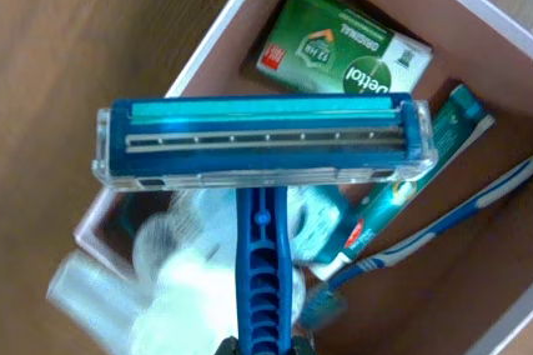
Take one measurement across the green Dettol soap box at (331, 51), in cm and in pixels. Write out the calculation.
Actual size ≈ 8.6 cm
Endpoints: (275, 23), (410, 90)
Size in the image = √((410 - 275)² + (90 - 23)²) = 151 px
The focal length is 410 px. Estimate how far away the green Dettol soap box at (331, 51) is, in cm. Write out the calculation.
Distance from the camera = focal length × actual size / size in the image = 410 × 8.6 / 151 = 23.4 cm
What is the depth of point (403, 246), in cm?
26.5
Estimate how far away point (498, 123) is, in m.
0.253
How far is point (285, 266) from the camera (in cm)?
7.7
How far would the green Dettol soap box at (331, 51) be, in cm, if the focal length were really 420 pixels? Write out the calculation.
Distance from the camera = focal length × actual size / size in the image = 420 × 8.6 / 151 = 23.9 cm
